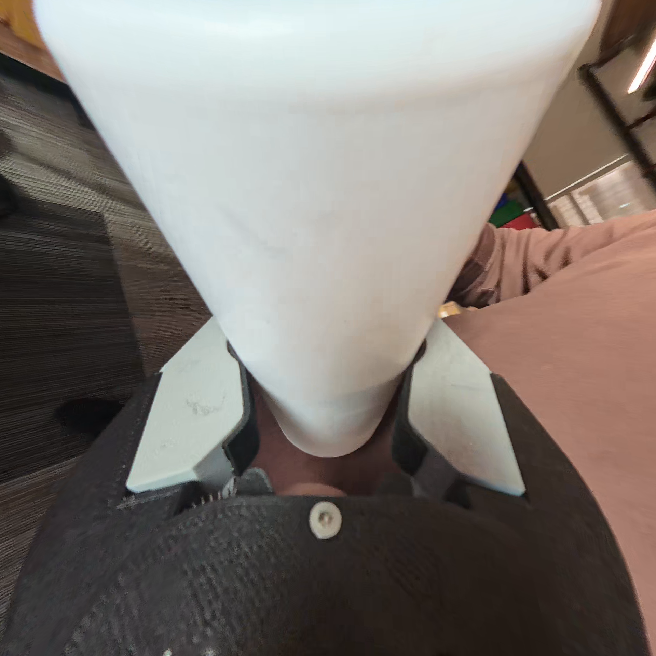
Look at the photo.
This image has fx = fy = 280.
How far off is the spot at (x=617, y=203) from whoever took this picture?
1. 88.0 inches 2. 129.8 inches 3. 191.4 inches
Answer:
2. 129.8 inches
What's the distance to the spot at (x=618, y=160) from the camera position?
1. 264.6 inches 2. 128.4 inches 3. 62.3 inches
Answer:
2. 128.4 inches
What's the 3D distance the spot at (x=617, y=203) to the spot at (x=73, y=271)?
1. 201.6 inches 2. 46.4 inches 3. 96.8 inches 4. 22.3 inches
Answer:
1. 201.6 inches
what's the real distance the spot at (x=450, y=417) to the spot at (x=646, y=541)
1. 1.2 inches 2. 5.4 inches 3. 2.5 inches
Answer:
2. 5.4 inches
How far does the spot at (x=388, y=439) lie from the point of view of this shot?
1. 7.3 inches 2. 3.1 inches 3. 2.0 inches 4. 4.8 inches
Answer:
1. 7.3 inches
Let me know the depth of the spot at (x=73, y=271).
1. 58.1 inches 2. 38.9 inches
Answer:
2. 38.9 inches
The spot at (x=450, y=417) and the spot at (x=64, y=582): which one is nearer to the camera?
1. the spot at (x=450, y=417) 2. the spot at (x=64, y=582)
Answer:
2. the spot at (x=64, y=582)
